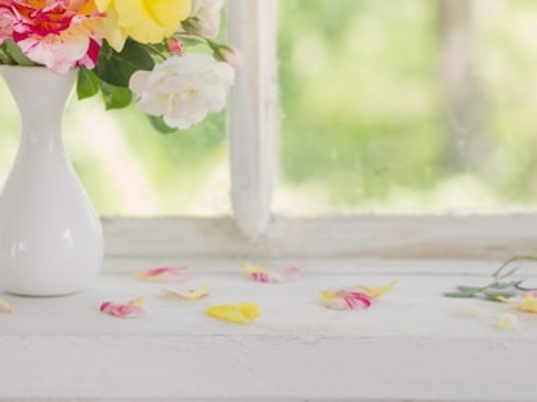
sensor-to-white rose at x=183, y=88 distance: 105.6 cm
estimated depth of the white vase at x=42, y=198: 109.8 cm
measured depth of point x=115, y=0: 104.2 cm
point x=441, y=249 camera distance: 124.5 cm
